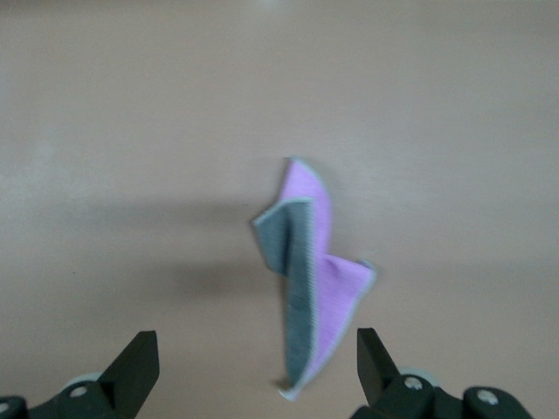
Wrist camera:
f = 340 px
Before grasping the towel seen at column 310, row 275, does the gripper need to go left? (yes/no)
no
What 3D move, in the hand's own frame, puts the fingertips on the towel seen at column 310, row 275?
right by 4.3 cm, down by 3.1 cm, forward by 19.3 cm
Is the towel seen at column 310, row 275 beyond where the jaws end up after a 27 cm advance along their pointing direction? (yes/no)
no
